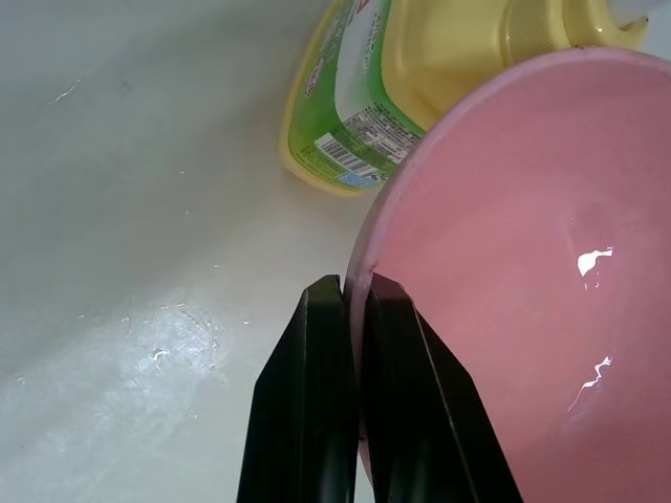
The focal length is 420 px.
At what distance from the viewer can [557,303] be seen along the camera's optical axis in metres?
0.149

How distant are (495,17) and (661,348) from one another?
0.129m

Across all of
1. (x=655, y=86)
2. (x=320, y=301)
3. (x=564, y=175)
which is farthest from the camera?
(x=564, y=175)

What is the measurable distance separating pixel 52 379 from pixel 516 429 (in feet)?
0.697

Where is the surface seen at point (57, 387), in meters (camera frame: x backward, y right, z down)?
(-0.205, -0.137, 0.069)

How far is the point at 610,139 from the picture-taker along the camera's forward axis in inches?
4.83

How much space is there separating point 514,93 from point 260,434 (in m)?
0.086

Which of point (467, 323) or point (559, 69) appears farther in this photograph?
point (467, 323)

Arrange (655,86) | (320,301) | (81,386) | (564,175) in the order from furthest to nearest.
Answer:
(81,386) → (564,175) → (655,86) → (320,301)

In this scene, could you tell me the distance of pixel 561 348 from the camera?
0.496 ft

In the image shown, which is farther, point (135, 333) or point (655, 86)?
point (135, 333)

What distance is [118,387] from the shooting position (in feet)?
0.712

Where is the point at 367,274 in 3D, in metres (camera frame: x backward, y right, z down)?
(-0.080, 0.007, 0.004)

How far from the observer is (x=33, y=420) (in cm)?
20.2

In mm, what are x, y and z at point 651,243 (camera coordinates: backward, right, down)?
(-144, 114, -3)

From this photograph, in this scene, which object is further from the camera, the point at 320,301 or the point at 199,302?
the point at 199,302

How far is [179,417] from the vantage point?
0.230 m

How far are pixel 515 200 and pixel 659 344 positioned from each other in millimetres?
79

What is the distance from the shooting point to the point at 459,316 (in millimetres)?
139

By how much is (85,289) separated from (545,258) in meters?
0.210

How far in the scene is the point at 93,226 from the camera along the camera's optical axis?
0.681ft

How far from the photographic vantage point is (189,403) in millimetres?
232

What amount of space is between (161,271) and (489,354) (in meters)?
0.168
